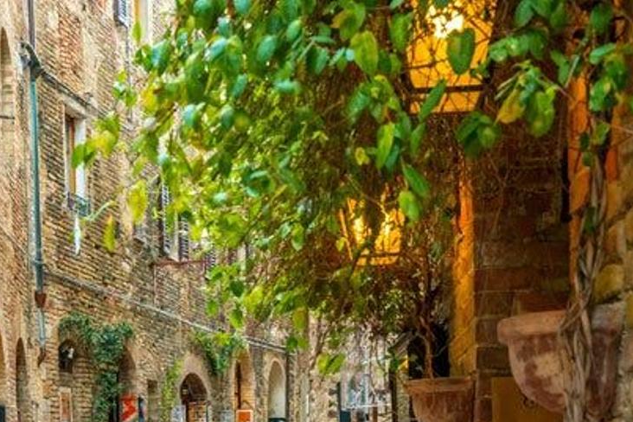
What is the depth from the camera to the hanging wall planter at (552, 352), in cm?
291.6
